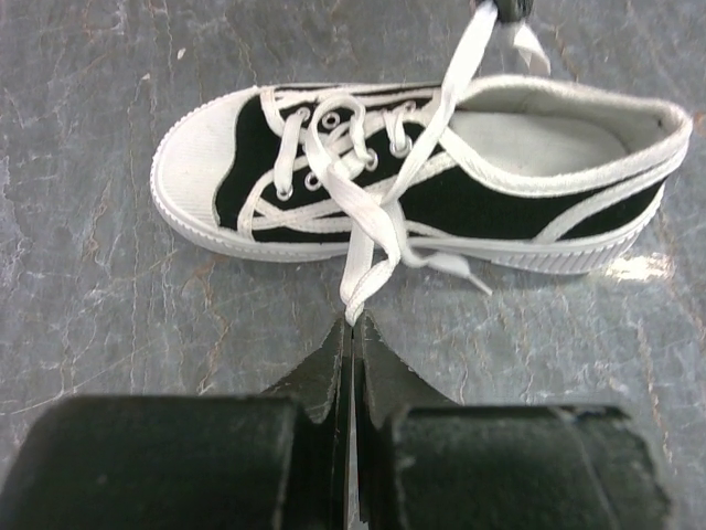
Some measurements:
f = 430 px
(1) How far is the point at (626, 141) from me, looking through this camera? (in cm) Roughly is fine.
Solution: 19cm
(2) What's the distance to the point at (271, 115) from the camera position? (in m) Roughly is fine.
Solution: 0.21m
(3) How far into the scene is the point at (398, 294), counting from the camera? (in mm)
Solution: 231mm
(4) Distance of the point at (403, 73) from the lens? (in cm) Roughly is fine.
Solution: 26cm
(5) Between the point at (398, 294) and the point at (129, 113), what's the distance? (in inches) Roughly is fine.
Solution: 8in
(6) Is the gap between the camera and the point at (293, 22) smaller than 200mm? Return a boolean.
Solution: False
